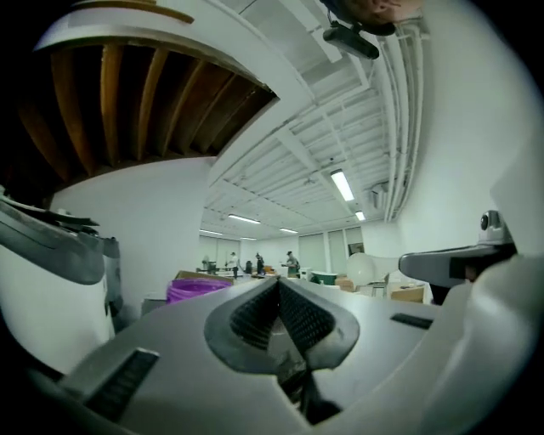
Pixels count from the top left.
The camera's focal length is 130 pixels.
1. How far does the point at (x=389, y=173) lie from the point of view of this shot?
around 5.4 feet
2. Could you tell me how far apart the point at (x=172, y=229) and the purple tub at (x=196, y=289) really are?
around 4.5 feet
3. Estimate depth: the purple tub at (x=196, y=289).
around 1.0 feet
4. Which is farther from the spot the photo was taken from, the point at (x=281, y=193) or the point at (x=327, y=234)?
the point at (x=327, y=234)
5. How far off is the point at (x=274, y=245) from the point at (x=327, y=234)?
around 8.3 feet
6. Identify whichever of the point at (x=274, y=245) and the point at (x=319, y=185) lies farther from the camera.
the point at (x=274, y=245)
